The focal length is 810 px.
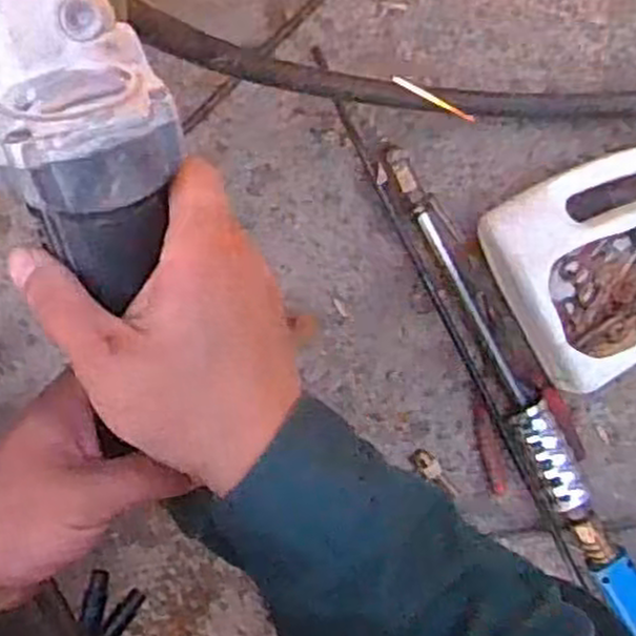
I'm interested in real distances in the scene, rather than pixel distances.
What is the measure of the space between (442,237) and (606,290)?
0.165 m

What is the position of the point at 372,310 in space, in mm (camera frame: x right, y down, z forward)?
(51, -7, 749)

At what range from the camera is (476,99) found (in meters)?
0.760

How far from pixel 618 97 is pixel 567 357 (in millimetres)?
275

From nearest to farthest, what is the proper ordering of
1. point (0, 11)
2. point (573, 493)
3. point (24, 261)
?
1. point (0, 11)
2. point (24, 261)
3. point (573, 493)

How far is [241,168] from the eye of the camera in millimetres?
756

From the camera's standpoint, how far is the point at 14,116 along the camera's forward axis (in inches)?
11.62

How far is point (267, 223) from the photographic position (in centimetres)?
75.3

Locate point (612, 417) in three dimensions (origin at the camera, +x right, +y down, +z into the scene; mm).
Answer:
(281, 95, 755)

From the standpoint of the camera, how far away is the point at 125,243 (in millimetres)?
326

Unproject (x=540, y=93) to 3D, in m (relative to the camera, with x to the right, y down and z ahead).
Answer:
(0.211, -0.213, 0.765)

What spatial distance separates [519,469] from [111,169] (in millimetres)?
543

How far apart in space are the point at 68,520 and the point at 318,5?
0.572 meters

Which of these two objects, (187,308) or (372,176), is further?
(372,176)

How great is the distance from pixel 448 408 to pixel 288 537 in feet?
1.470

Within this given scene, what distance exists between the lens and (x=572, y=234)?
661mm

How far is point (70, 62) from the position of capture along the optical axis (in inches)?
11.95

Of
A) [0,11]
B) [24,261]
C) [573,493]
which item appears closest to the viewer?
[0,11]

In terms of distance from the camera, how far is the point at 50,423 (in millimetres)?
358

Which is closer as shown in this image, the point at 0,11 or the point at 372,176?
the point at 0,11

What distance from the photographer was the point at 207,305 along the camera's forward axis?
31.1 cm

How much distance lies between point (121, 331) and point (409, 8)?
0.558 meters

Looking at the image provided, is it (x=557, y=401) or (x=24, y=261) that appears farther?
(x=557, y=401)
